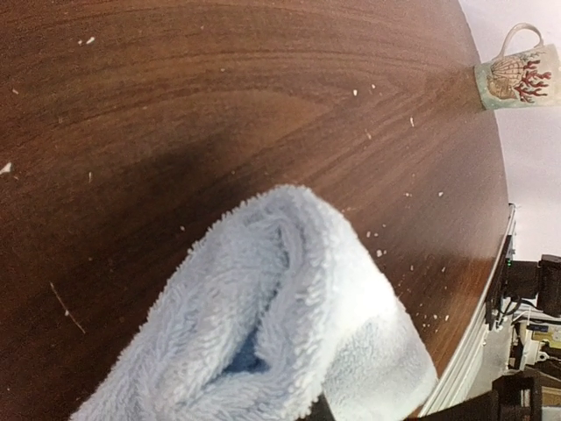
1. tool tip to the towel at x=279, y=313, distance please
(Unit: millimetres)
34 millimetres, roughly.
